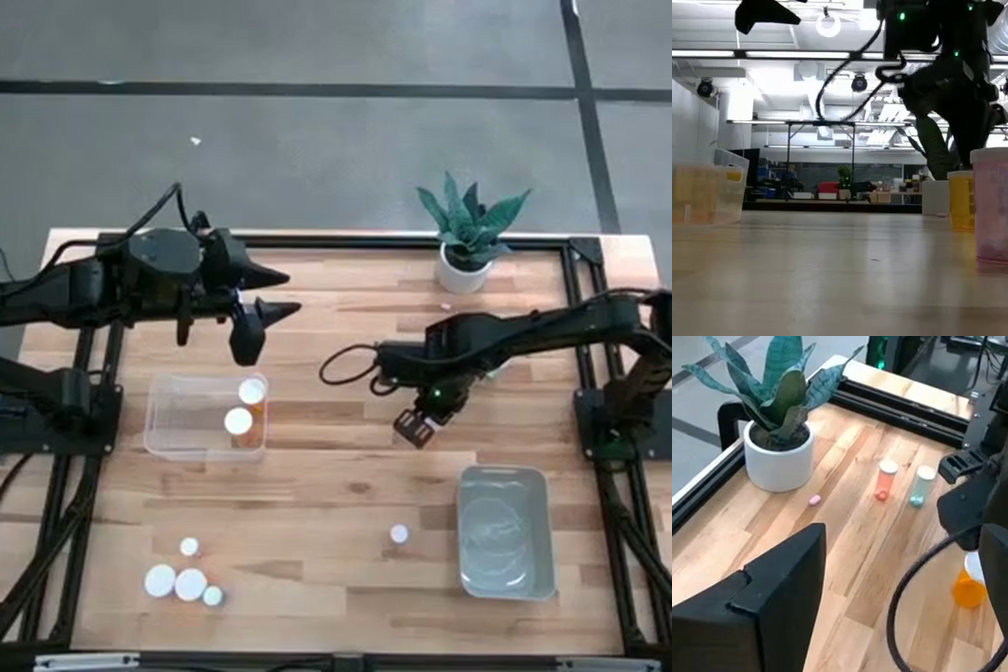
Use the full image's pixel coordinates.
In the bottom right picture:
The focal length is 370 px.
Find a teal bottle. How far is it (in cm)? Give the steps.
Location: (923, 487)
Edges: (915, 506), (928, 466)
Size in the image = sqrt((928 - 915)^2 + (506 - 466)^2) = 42 px
Physical size: about 6.5 cm
Distance = focal length * physical size / size in the image = 370 * 6.5 / 42 = 57.3 cm
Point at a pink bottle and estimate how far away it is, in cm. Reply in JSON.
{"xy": [886, 481], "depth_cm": 53.7}
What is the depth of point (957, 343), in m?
2.615
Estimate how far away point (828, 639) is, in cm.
40.1
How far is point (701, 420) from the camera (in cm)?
193.6
